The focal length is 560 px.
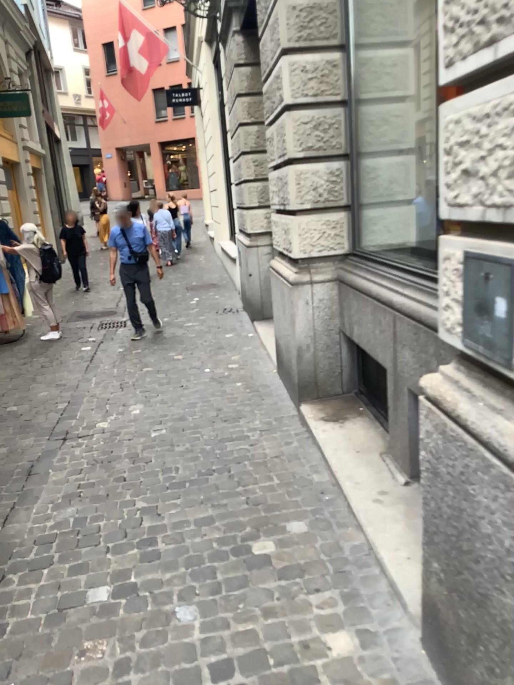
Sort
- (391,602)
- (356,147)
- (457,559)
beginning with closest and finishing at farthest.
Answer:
(457,559) → (391,602) → (356,147)

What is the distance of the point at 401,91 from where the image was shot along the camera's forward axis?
11.9 feet

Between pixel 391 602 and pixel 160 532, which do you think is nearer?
pixel 391 602

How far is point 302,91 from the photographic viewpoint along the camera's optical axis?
3.54 m

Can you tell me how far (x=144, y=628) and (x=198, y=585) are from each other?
27cm

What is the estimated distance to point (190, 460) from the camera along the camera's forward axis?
3332 millimetres

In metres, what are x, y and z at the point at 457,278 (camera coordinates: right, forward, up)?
(0.49, 1.36, 0.14)

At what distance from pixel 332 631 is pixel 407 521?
0.67 metres

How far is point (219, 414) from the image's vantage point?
13.3ft

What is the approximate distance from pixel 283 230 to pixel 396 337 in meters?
1.38

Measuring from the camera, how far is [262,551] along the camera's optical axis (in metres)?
2.38

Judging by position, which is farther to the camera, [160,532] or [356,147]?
[356,147]

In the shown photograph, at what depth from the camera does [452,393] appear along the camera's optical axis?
140 cm

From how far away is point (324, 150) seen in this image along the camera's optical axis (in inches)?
140

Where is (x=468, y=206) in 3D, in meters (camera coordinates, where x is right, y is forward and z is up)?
(0.50, 1.32, 0.30)

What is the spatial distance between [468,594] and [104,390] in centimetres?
390

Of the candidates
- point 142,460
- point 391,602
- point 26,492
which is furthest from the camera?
point 142,460

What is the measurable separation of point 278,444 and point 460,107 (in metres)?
2.50

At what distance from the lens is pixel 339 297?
3748mm

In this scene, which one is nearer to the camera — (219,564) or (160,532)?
(219,564)

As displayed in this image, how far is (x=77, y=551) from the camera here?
2.51 metres

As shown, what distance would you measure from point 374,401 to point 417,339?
45.0 inches

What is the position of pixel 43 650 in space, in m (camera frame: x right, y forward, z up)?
(-0.74, 1.94, -1.09)
